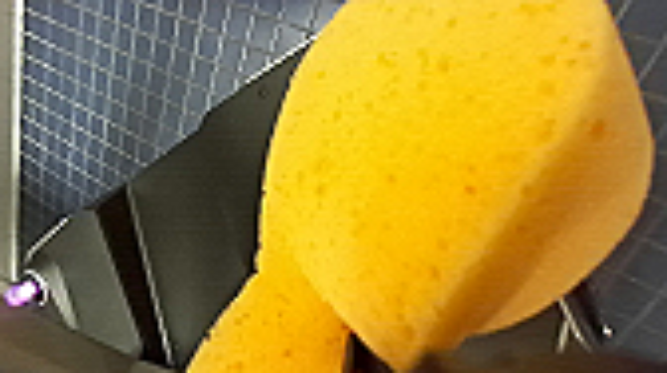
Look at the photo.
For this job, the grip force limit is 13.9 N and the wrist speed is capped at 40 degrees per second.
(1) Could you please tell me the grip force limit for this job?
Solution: The grip force limit is 13.9 N.
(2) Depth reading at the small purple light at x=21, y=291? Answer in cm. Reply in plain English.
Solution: Maybe 46.9 cm.
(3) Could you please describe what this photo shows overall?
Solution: A large, bright yellow object with a porous, sponge-like texture fills much of the view, with another yellow piece below it. Dark grey and black parts sit to its left, with a small glowing purple light near the edge. Behind them is a dark bluish-grey surface marked with a pale grid.
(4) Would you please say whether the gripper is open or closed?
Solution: Unclear; its jaws aren't plainly visible
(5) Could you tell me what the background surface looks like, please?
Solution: Dark bluish-grey with pale grid lines
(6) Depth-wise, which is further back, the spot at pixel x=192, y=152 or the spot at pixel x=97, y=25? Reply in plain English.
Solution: The spot at pixel x=97, y=25 is deeper.
